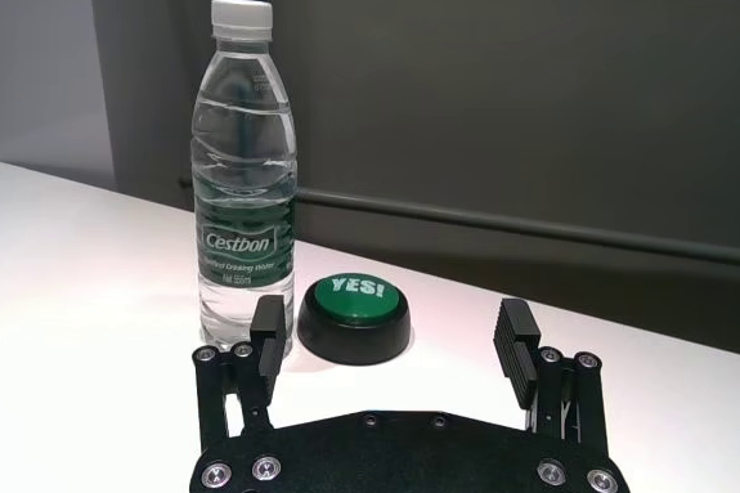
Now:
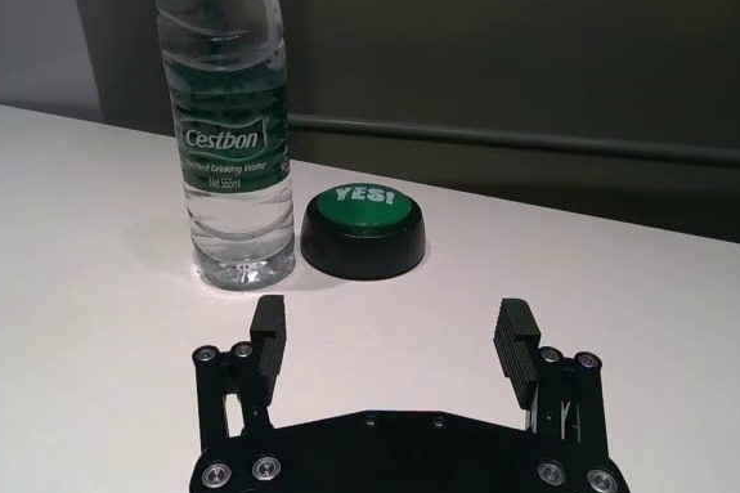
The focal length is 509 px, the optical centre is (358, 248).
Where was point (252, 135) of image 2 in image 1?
[264, 241]
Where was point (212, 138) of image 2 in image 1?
[230, 242]
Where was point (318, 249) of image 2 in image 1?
[313, 333]
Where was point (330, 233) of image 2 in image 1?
[325, 322]
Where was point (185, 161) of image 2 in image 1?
[203, 258]
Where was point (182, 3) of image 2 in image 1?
[214, 130]
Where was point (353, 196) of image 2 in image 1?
[347, 287]
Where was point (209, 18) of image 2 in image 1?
[237, 147]
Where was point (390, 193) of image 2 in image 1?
[380, 286]
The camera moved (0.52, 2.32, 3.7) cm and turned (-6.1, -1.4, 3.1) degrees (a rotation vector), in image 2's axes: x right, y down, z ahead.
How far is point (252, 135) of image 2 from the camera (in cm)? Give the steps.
Same point in image 1: (264, 241)
Lens distortion: small
Corrected for the turn = (264, 241) rotated by (6.1, 1.4, -3.1) degrees = (275, 191)
Parallax in y = 191 − 135 = 56 px
Pixels from centre = 191 − 248 = -57 px
Depth = (focal length × move down − pixels from centre × move ahead) ÷ parallax = (509 × 2.32 − (-57) × 3.7) ÷ 56 = (1180.88 − (-210.9)) ÷ 56 = 1391.78 ÷ 56 = 24.9 cm
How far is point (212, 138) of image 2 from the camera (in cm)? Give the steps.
Same point in image 1: (230, 242)
Lens distortion: small
Corrected for the turn = (230, 242) rotated by (6.1, 1.4, -3.1) degrees = (241, 194)
Parallax in y = 194 − 138 = 56 px
Pixels from centre = 194 − 248 = -54 px
Depth = (focal length × move down − pixels from centre × move ahead) ÷ parallax = (509 × 2.32 − (-54) × 3.7) ÷ 56 = (1180.88 − (-199.8)) ÷ 56 = 1380.68 ÷ 56 = 24.7 cm
